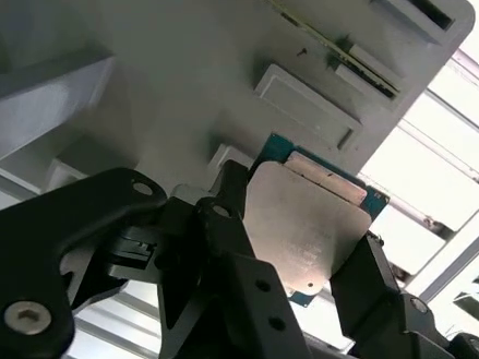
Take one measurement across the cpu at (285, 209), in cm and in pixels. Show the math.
Physical span: about 4.4 cm
Edge pixels: (247, 181), (348, 255)
Span in the image = sqrt((348 - 247)^2 + (255 - 181)^2) = 125 px
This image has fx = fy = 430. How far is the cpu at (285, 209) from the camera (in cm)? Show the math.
Distance = focal length * physical span / span in the image = 430 * 4.4 / 125 = 15.1 cm
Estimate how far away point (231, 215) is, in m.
0.12
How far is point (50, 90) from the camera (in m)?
0.16
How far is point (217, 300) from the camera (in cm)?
9.1
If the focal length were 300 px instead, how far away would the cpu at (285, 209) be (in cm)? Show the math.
Distance = focal length * physical span / span in the image = 300 * 4.4 / 125 = 10.6 cm
